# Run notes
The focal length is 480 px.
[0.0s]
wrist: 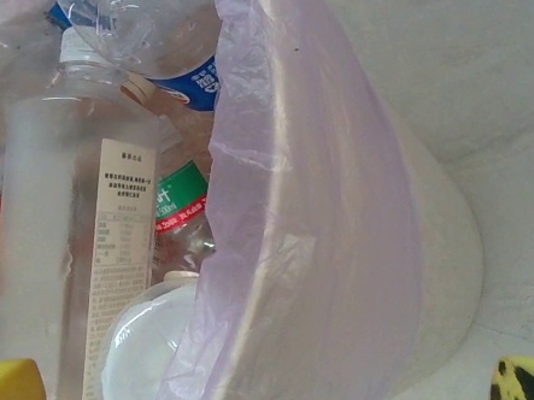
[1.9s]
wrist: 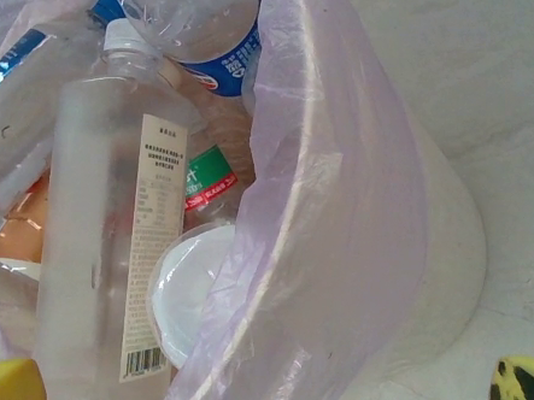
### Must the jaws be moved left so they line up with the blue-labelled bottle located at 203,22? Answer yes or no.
Yes.

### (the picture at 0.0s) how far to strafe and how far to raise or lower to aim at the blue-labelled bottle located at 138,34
1.8 inches left and 2.0 inches up, roughly.

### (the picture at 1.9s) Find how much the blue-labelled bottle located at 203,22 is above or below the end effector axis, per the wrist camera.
2.1 inches up in the tool frame.

